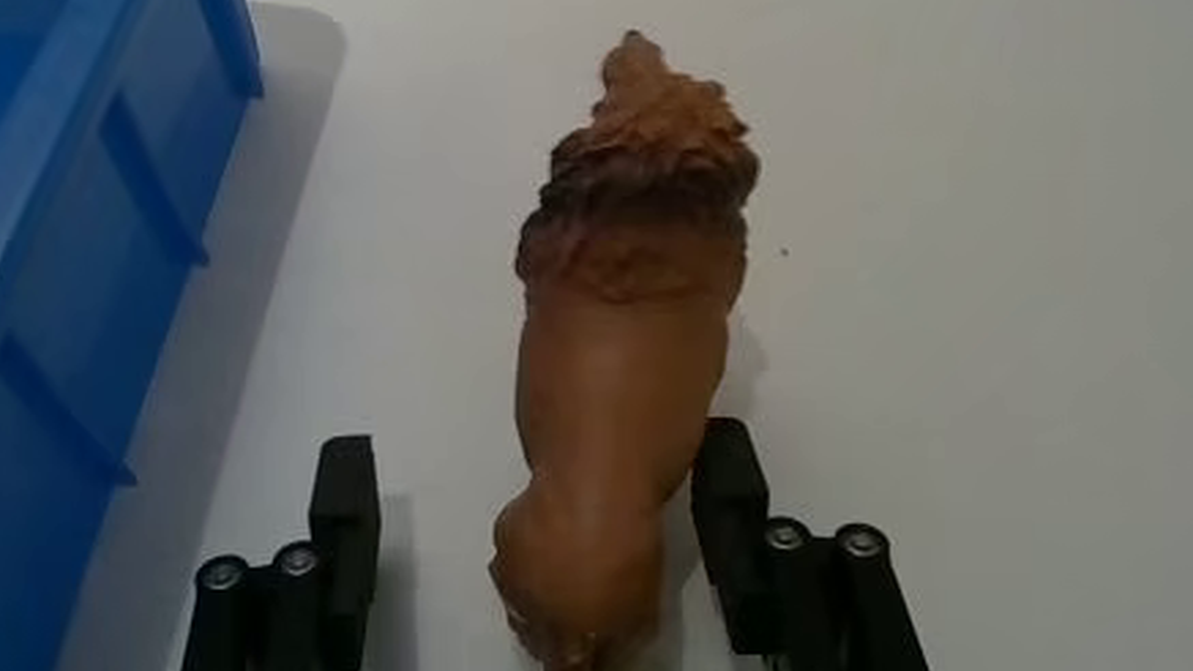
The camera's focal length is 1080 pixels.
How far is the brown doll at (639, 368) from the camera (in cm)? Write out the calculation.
Real size ~ 3.0 cm
Opposite edges: (519, 343), (719, 386)
Size in pixels = sqrt((719 - 519)**2 + (386 - 343)**2) = 205 px
Depth = focal length * real size / size in pixels = 1080 * 3.0 / 205 = 15.8 cm
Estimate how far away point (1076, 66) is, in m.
0.245
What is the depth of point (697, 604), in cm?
17.3
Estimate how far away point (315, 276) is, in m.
0.217
